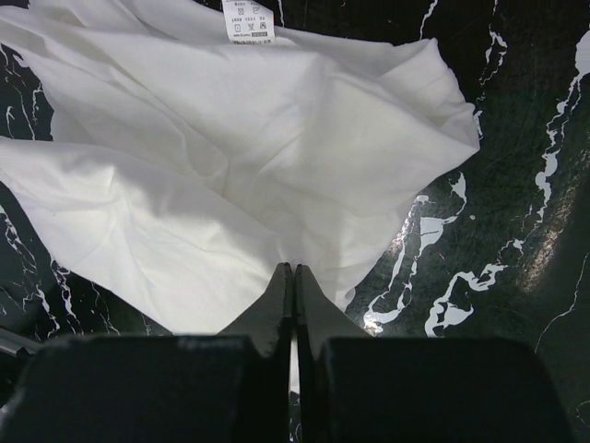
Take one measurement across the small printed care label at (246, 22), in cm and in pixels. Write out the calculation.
True size ≈ 2.3 cm
Edges: (226, 22), (273, 22)
Apparent size = 273 - 226 = 47 px
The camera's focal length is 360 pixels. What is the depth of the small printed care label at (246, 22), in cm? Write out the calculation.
Distance = focal length × true size / apparent size = 360 × 2.3 / 47 = 17.6 cm
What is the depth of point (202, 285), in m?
0.177
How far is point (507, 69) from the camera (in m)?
0.161
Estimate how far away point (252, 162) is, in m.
0.197
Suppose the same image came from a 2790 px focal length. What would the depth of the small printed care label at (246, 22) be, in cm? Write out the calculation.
Distance = focal length × true size / apparent size = 2790 × 2.3 / 47 = 136.5 cm
